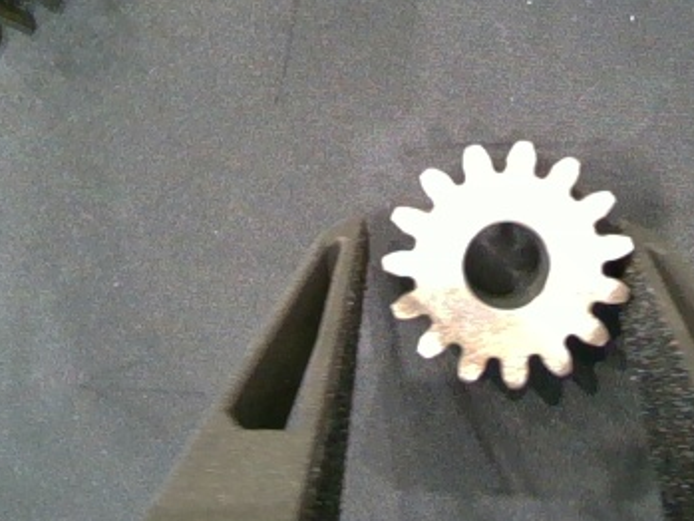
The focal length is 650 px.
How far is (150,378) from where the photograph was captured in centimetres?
14.6

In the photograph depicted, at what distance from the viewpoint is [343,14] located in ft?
0.438

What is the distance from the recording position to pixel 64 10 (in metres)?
0.144

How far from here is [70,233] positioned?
0.147 meters

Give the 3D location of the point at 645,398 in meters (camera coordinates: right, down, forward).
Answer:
(0.047, 0.022, 0.096)

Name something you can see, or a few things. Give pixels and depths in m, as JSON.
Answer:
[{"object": "gear", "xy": [506, 275], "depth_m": 0.125}]

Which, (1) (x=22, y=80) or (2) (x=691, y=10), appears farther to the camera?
(1) (x=22, y=80)

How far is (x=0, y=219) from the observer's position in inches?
5.90

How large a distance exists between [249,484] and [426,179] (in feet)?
0.204

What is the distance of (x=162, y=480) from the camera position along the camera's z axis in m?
0.147

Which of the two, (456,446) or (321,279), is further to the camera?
(456,446)

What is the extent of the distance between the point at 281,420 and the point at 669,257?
6.8cm

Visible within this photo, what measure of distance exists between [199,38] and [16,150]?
0.047m

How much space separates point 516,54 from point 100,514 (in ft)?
0.439

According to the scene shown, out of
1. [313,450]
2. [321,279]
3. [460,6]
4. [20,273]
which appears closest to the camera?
[313,450]

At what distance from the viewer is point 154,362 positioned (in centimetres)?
14.6

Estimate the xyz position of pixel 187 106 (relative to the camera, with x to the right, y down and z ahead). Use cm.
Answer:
(-3.3, -3.2, 14.1)

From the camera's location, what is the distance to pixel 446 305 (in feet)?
0.369
